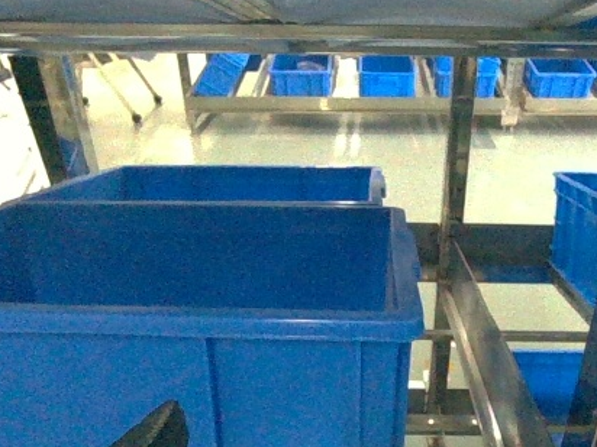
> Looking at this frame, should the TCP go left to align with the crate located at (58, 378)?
Yes.
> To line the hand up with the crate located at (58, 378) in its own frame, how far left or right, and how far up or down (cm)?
22.4 centimeters to the left / 18.9 centimeters down.
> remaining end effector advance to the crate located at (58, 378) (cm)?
23.0 centimeters.
